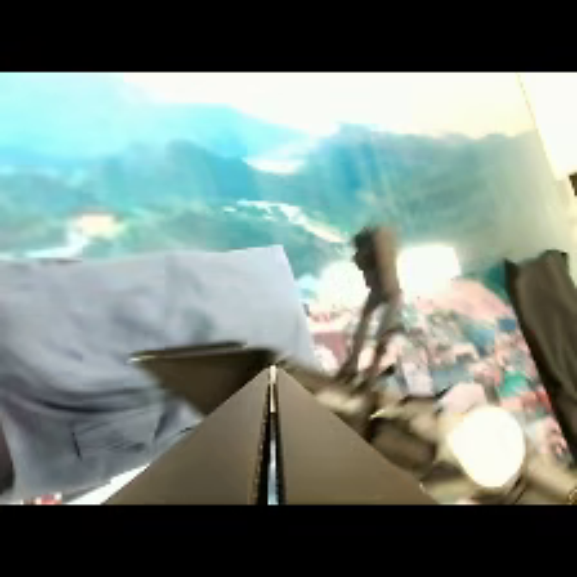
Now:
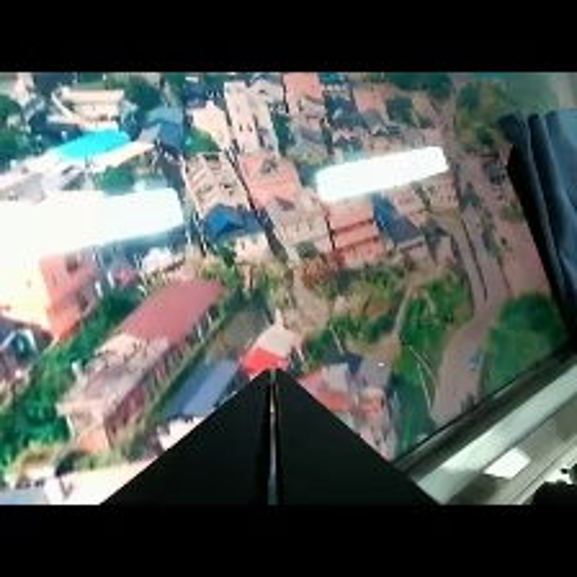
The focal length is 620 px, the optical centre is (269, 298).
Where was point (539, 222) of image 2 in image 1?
[535, 340]
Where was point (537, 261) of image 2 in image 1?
[534, 378]
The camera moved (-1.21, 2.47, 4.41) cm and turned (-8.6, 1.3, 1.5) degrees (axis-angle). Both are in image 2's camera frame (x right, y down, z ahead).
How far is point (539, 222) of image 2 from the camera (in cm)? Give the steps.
Match in image 1: (535, 340)
Lens distortion: small
Corrected for the turn = (535, 340) rotated by (8.6, -1.3, -1.5) degrees = (519, 240)
Parallax in x = 519 − 539 = -20 px
Pixels from centre = 519 − 269 = 250 px
Depth = (focal length × move right − pixels from centre × move ahead) / parallax = (620 × (-1.21) − 250 × 4.41) / (-20) = (-750.2 − 1102.5) / (-20) = -1852.7 / (-20) = 92.6 cm
